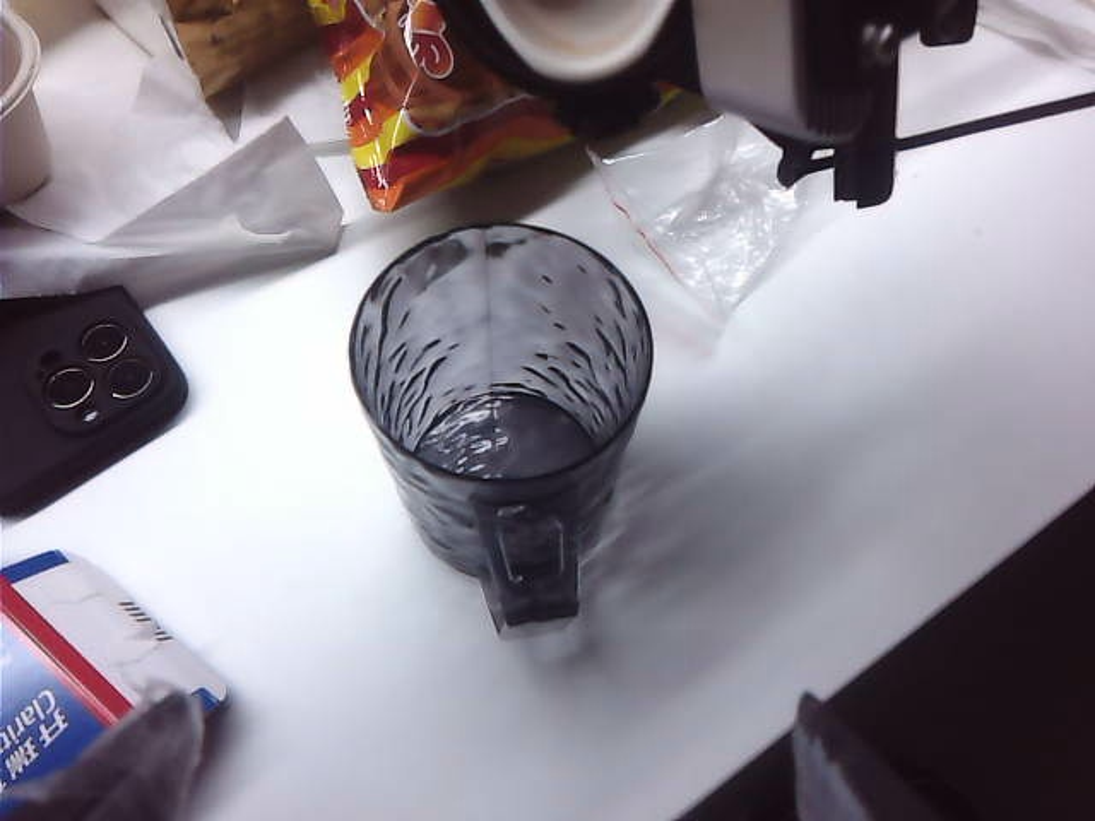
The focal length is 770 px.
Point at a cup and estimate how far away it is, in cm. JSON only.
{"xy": [500, 385], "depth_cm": 28.0}
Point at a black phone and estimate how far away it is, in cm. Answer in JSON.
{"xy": [77, 394], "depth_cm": 27.5}
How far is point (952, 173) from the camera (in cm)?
35.8
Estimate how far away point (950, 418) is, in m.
0.302
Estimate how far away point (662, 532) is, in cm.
27.5
